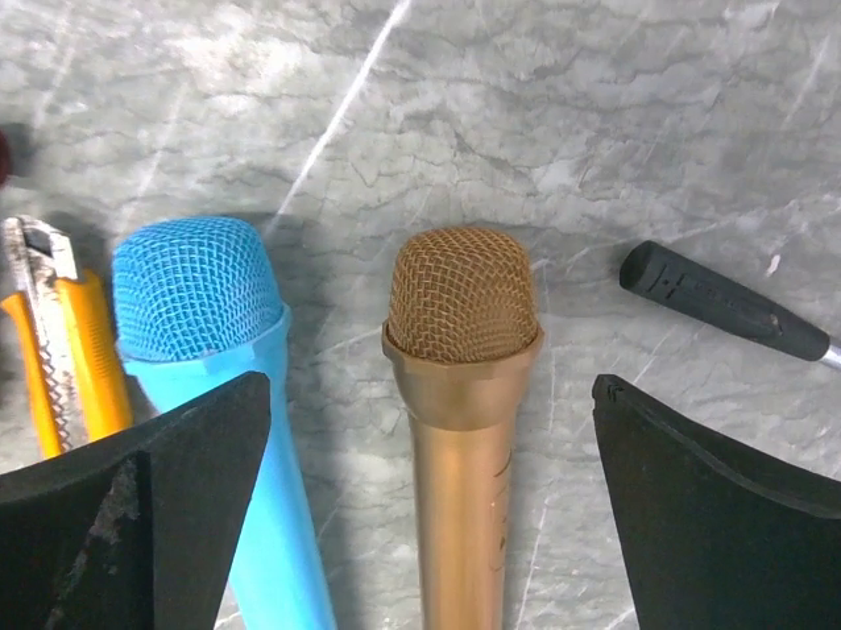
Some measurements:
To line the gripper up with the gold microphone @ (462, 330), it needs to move 1cm to the right.
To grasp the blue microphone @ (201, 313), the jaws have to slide left.
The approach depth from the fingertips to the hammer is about 5cm.
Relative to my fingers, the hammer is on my right.
